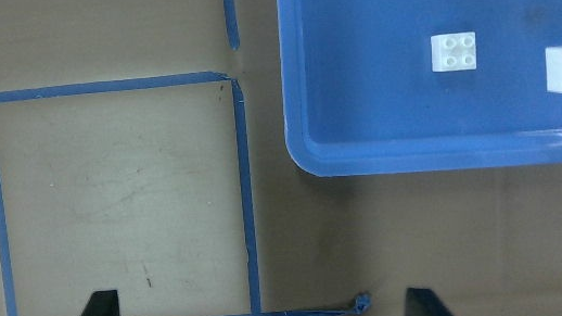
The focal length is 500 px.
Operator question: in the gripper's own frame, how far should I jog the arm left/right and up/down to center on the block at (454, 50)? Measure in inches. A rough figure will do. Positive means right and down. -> (7, -3)
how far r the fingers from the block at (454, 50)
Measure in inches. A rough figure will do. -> 14
